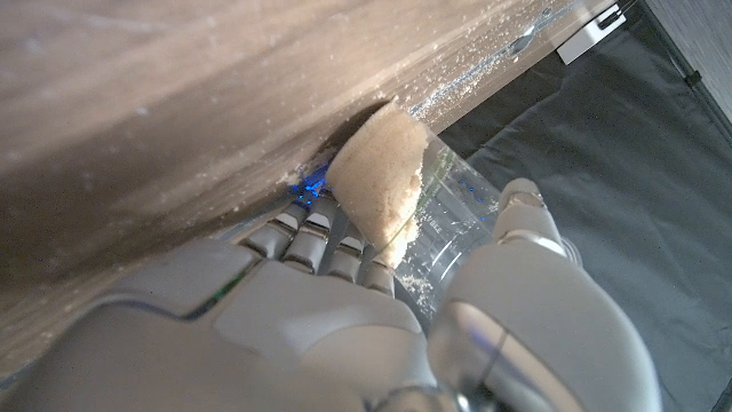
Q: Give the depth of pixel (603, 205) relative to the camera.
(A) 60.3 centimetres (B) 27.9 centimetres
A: A
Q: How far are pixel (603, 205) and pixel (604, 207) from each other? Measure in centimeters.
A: 0.6 centimetres
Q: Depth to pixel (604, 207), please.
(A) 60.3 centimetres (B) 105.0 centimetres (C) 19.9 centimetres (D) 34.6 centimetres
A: A
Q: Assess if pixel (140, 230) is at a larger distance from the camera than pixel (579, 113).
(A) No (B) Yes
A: A
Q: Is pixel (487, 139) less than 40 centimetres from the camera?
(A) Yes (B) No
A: B
